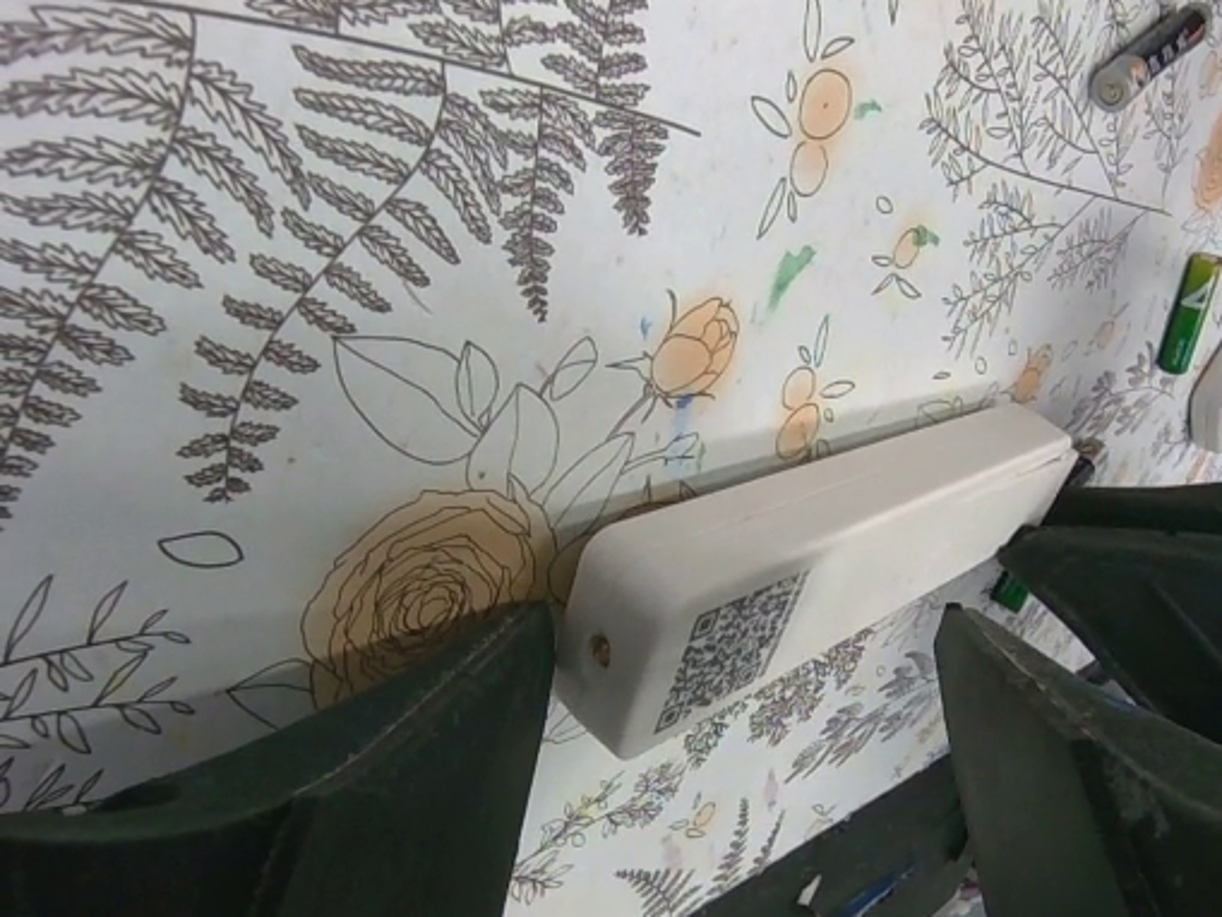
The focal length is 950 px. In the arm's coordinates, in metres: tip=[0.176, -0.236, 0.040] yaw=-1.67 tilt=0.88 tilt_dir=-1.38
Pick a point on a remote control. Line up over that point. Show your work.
Remote control: pixel (817, 601)
Spot straight below the gripper: (732, 621)
Gap right in the image ≈ 0.023 m
Gap up in the image ≈ -0.012 m (measured in the arm's xy plane; from this camera angle, the point appears above the landing spot)
Image right, in the arm's axes = (cos(yaw), sin(yaw)) = (cos(-1.67), sin(-1.67)) = (-0.099, -0.995)
Image up, in the arm's axes = (-sin(yaw), cos(yaw)) = (0.995, -0.099)
Move = gap right × image right + gap up × image up = 0.023 × (-0.099, -0.995) + (-0.012) × (0.995, -0.099) = (-0.014, -0.022) m
Goal = tip + move = (0.176, -0.236) + (-0.014, -0.022) = (0.162, -0.258) m
Length of the move = √((-0.014)² + (-0.022)²) = 0.026 m
Lined up to begin with (within 0.02 m)? 0.026 ≥ 0.02, so no
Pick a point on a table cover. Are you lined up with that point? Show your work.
Table cover: pixel (361, 217)
Spot straight below the gripper: (732, 621)
Gap right in the image ≈ -0.032 m
Gap up in the image ≈ 0.069 m
Image right, in the arm's axes = (cos(yaw), sin(yaw)) = (cos(-1.67), sin(-1.67)) = (-0.099, -0.995)
Image up, in the arm's axes = (-sin(yaw), cos(yaw)) = (0.995, -0.099)
Move = gap right × image right + gap up × image up = -0.032 × (-0.099, -0.995) + 0.069 × (0.995, -0.099) = (0.072, 0.025) m
Goal = tip + move = (0.176, -0.236) + (0.072, 0.025) = (0.248, -0.211) m
Length of the move = √(0.072² + 0.025²) = 0.076 m
Lined up (within 0.02 m)? 0.076 ≥ 0.02, so no
